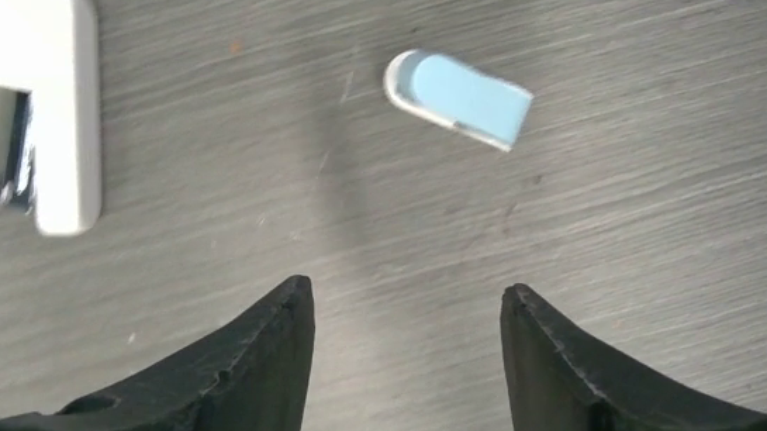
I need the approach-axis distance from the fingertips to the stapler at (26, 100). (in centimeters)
Along where the gripper points, the separation between its tips and the stapler at (26, 100) is 11.9cm.
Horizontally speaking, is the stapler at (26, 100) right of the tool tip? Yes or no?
No.
